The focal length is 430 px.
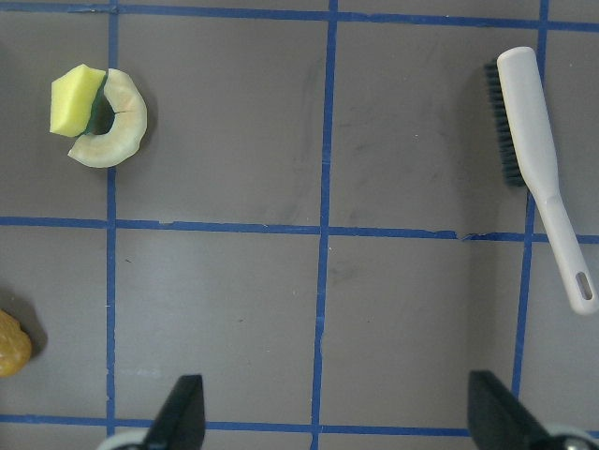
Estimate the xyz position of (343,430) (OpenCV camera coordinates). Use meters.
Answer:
(0.052, 0.246, 0.523)

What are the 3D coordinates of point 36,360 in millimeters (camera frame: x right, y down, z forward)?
(-313, 158, 511)

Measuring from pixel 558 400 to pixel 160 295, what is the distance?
1.613 ft

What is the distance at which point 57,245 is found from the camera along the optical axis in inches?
19.65

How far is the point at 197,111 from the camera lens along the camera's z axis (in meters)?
0.487

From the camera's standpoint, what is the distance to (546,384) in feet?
1.706

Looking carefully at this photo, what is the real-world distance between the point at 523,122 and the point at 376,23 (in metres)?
0.189

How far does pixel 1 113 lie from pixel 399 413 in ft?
1.889

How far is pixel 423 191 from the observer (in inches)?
19.58

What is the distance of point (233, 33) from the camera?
18.86 inches

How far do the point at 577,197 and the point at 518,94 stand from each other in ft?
0.506

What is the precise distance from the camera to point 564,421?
1.721ft

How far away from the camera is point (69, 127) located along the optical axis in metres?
0.446

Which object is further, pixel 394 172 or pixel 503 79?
pixel 394 172

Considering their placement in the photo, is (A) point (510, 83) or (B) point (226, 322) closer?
(A) point (510, 83)

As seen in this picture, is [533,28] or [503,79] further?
[533,28]

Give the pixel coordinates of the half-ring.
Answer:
(117,131)

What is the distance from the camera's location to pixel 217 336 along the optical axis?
20.09 inches
